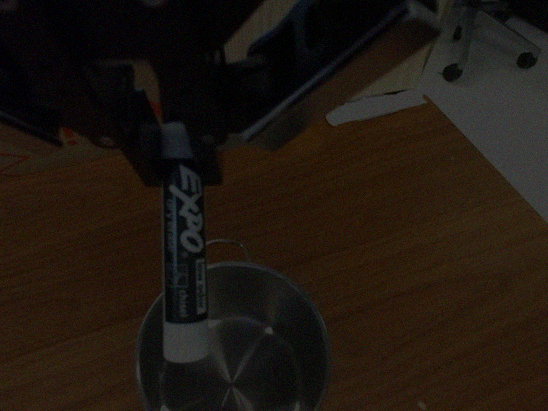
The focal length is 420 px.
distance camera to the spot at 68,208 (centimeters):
33.2
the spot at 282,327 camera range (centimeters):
28.0
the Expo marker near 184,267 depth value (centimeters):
15.5
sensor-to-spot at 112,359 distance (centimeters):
26.9
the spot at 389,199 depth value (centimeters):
38.3
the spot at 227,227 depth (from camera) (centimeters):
34.4
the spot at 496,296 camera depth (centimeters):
34.2
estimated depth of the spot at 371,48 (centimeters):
9.0
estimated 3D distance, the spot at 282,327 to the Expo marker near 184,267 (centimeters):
14.3
